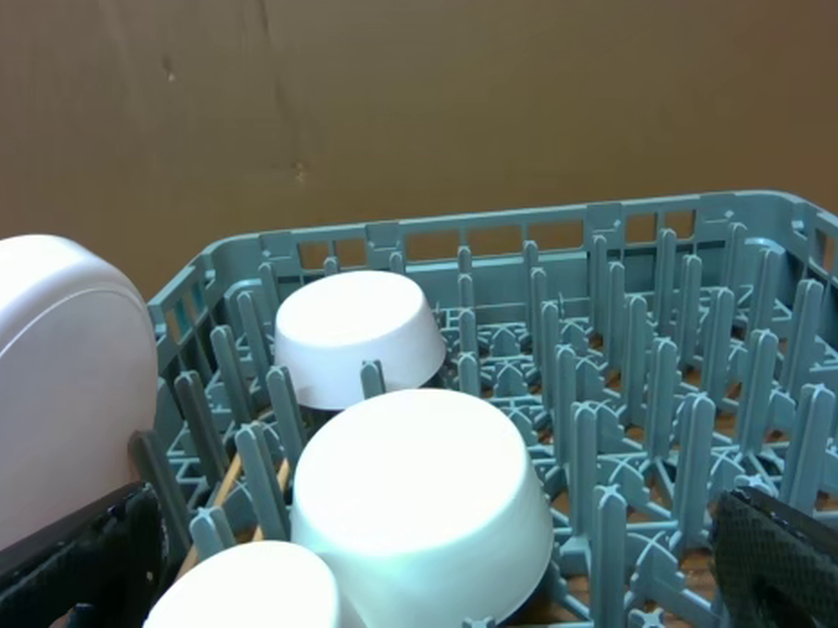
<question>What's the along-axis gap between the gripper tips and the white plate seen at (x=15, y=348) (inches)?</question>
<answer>Approx. 3.2 in</answer>
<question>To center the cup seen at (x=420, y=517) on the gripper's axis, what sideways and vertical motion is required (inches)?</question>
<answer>0.3 in left, 3.4 in down</answer>
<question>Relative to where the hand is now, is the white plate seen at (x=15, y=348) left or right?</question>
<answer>Left</answer>
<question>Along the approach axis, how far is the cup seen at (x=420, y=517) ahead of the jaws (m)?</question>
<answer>Approx. 0.087 m</answer>
